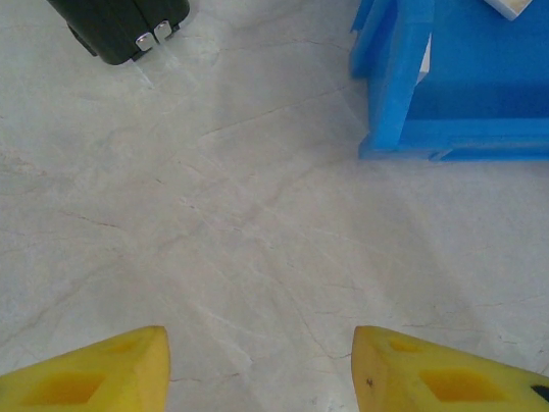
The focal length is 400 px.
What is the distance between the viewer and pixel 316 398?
9.63 inches

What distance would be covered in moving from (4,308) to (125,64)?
6.90 inches

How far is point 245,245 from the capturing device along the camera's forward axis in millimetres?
252

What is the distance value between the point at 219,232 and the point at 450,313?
5.92 inches

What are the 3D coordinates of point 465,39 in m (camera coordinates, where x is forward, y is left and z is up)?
(0.262, -0.124, 0.109)

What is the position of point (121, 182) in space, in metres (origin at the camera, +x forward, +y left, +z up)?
(0.253, 0.098, 0.015)

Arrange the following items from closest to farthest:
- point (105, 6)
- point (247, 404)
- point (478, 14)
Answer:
point (105, 6) → point (247, 404) → point (478, 14)

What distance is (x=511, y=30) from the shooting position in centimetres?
26.3

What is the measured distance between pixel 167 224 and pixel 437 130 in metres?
0.16

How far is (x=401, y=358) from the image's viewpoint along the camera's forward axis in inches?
2.94

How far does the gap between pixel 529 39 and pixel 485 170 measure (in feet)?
0.30

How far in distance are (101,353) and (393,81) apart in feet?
0.50

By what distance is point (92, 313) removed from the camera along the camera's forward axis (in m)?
0.25

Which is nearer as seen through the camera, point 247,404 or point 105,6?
point 105,6

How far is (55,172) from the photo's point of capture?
0.25 metres

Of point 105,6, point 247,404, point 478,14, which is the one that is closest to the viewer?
point 105,6

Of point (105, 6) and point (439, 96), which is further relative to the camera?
point (439, 96)

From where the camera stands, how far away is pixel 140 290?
24.8cm

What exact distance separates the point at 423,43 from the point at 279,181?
0.403 ft

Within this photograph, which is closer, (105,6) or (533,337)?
(105,6)

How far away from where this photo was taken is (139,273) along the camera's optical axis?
0.816 ft

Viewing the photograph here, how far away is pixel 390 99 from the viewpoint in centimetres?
17.9

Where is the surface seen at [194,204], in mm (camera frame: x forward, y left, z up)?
(253, 51, 1)
